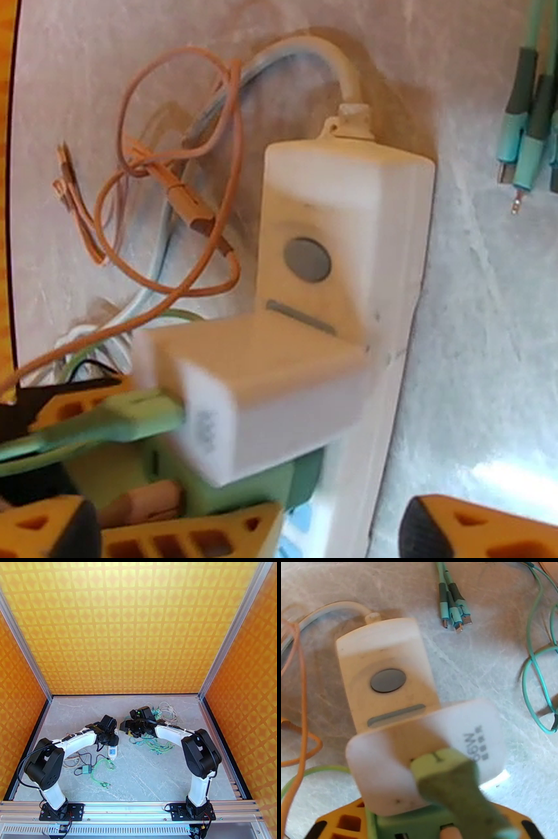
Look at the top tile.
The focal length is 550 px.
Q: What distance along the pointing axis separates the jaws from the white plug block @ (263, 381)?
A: about 4.1 centimetres
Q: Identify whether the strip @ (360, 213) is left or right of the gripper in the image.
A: right
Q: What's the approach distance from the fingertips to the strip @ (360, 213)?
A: about 7.8 centimetres
